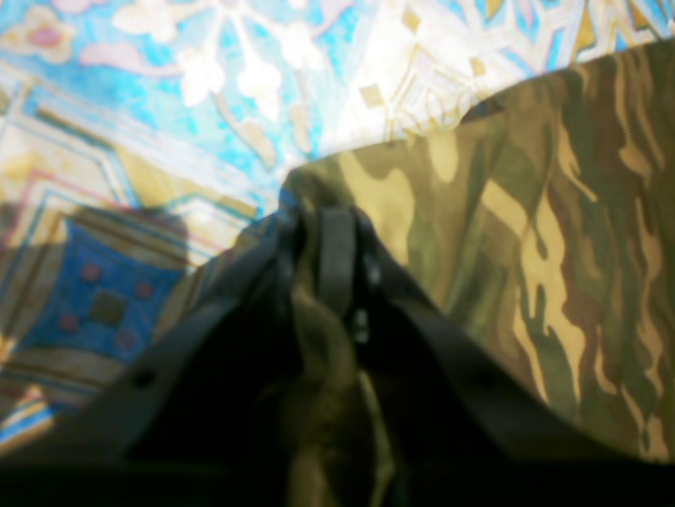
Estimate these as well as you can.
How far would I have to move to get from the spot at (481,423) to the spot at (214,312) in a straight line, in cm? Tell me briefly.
Roughly 5.3 cm.
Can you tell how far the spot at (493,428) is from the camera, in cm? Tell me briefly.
That's 5.6 cm.
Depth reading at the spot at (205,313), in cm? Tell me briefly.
Its depth is about 7.7 cm.
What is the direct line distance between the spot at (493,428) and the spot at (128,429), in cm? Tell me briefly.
It's about 5.3 cm.
